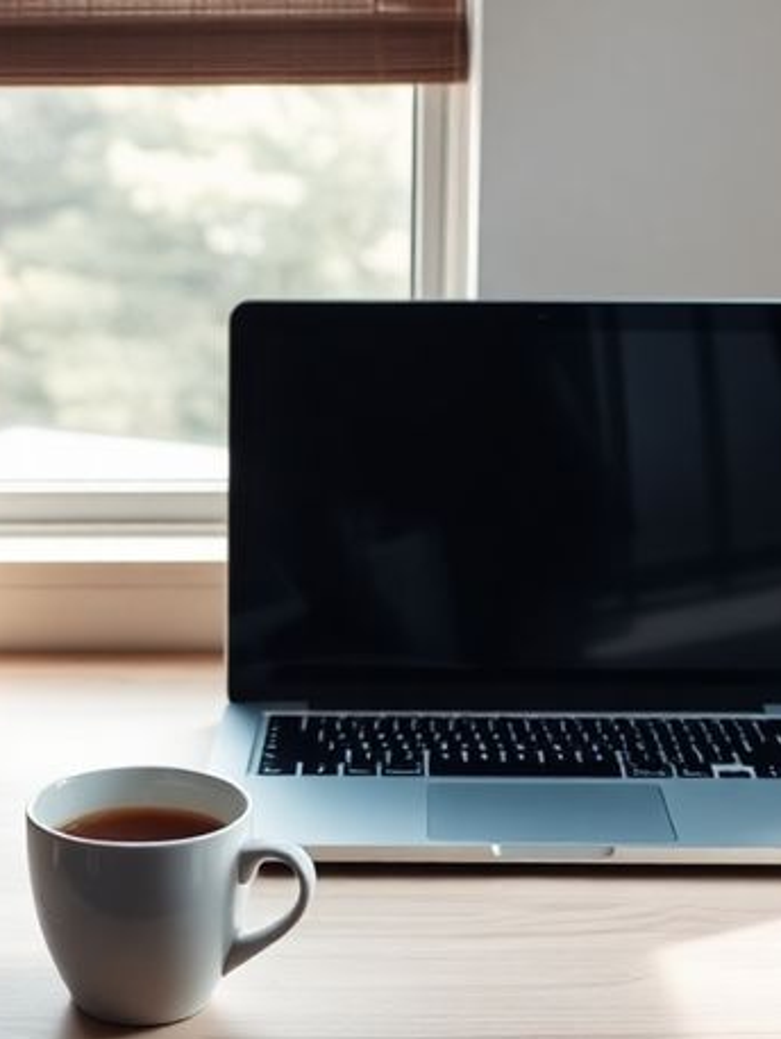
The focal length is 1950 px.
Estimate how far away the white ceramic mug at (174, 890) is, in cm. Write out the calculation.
Edge pixels: (29, 888), (316, 888)
Physical span ≈ 13.8 cm
Span in pixels = 316 − 29 = 287 px
Depth = focal length × physical span ÷ span in pixels = 1950 × 13.8 ÷ 287 = 93.8 cm
